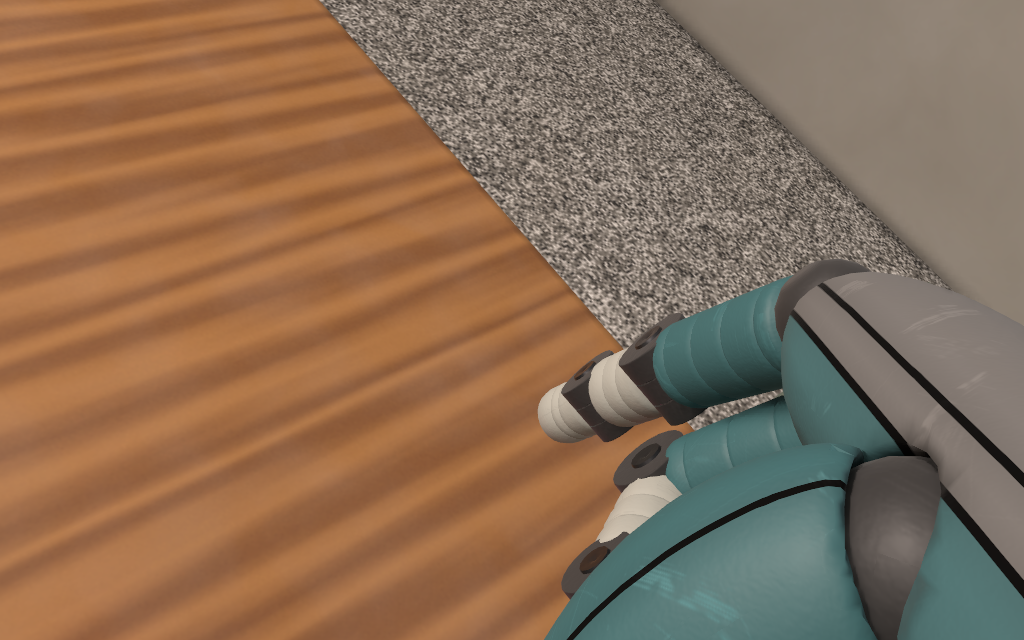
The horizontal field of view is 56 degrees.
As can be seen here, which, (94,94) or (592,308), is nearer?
(94,94)

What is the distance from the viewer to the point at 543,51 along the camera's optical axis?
2.031 metres

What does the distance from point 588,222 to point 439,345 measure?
1335 millimetres

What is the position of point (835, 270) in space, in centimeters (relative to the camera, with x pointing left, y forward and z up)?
(-4.0, 11.8, 0.6)

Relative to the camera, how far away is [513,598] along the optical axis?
382 millimetres

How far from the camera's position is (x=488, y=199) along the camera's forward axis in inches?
20.36

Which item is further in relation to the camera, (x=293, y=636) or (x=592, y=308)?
(x=592, y=308)

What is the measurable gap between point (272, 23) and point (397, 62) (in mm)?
1333

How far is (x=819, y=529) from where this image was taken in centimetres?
7.4

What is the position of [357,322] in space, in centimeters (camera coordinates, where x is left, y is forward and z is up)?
(7.0, 43.5, -0.1)

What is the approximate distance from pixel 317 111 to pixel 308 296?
0.411 ft

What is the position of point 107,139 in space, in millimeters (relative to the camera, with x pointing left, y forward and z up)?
(188, 444, 84)

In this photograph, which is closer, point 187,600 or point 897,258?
point 187,600

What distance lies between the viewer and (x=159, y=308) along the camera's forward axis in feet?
1.315

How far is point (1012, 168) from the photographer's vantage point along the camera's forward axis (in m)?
1.890

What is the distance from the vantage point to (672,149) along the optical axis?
199.1cm

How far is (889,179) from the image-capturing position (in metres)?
2.077

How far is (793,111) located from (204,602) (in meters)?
2.072

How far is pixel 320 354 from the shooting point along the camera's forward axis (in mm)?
417

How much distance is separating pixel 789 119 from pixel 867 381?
2.241 meters

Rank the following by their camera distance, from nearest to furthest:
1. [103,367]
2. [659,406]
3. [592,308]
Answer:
[659,406]
[103,367]
[592,308]

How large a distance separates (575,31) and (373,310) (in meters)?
1.810

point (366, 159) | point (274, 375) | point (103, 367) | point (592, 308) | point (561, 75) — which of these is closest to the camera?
point (103, 367)
